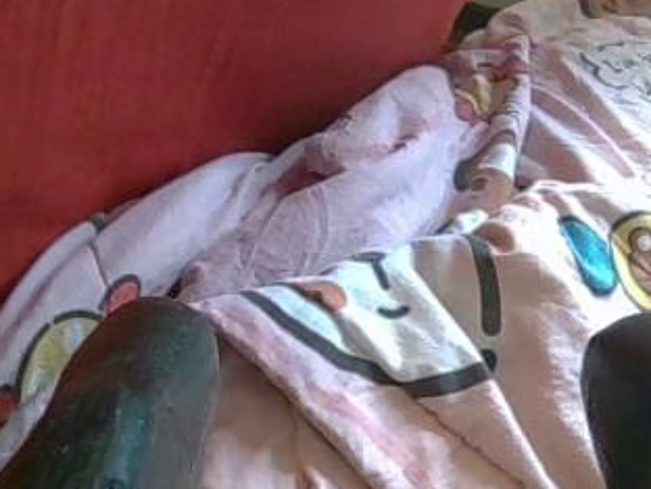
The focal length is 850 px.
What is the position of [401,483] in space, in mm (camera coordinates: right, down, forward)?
(34, 109, 376)

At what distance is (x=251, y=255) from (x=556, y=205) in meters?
0.18

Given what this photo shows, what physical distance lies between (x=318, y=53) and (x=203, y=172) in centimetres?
10.8

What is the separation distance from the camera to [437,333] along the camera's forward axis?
41.9cm

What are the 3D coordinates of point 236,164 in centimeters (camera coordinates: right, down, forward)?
(-6.1, -5.3, 56.8)

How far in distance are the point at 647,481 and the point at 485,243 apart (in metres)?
0.38

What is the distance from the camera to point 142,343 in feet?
0.29

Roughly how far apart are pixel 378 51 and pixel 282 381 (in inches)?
13.12

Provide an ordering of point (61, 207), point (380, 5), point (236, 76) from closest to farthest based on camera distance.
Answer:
point (61, 207) → point (236, 76) → point (380, 5)

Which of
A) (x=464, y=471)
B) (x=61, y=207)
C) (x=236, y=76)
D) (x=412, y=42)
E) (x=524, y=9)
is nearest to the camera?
(x=464, y=471)

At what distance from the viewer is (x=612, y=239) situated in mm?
485

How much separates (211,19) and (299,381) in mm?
184

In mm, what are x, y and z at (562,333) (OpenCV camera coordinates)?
(119, 45, 419)

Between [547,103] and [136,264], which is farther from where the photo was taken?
[547,103]

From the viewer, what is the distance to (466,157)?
614mm

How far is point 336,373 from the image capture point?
0.40 meters

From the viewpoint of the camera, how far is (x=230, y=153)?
1.874ft

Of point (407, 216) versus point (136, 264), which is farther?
point (407, 216)

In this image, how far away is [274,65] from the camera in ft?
1.71

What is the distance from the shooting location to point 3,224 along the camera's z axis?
0.39 m

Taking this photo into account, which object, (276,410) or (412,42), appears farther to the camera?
(412,42)

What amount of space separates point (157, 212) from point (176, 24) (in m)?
0.14

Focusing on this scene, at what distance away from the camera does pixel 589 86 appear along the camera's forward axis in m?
0.76
